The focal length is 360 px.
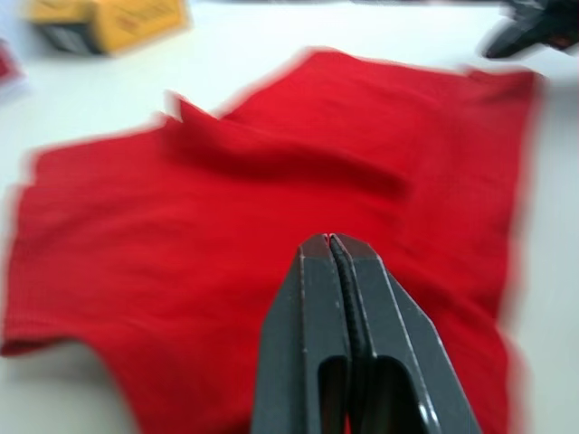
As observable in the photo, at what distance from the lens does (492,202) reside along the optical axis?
8.14 inches

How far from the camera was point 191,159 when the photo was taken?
26.5 centimetres

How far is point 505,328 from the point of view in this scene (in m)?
0.15

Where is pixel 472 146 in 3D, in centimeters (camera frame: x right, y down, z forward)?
(13.2, -5.1, 25.5)

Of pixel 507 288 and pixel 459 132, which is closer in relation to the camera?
pixel 507 288

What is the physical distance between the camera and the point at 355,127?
11.41 inches

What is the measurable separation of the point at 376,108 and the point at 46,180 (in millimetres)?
270

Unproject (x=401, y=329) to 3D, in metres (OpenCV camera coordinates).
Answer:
(0.019, 0.019, 0.061)

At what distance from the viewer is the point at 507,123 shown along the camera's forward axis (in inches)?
10.96

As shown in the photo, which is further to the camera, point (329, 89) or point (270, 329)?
point (329, 89)

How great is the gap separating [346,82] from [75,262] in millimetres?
291

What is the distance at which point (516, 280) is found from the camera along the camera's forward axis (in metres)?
0.17

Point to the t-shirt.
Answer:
(270, 182)

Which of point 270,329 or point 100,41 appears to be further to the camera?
point 100,41

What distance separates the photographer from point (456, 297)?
157 millimetres

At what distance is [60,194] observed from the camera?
24.2cm

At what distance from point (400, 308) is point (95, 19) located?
600mm
